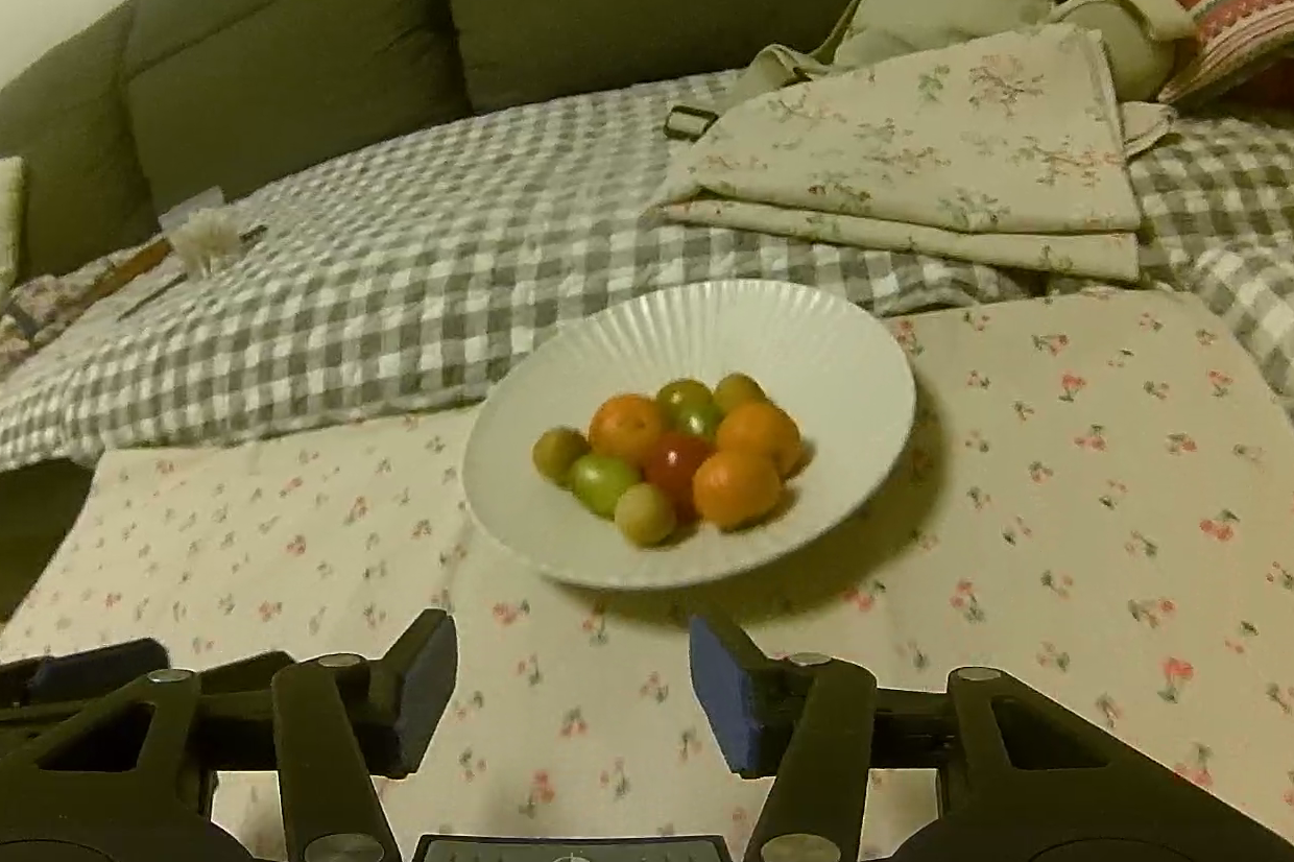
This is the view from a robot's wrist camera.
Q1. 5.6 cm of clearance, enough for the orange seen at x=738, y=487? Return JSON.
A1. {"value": true}

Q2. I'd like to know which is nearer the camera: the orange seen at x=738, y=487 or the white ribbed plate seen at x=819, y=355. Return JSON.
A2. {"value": "orange"}

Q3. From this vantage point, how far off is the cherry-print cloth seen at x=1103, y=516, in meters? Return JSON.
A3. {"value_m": 0.263}

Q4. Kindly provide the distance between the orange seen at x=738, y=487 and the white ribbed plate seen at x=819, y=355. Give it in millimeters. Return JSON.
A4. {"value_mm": 111}

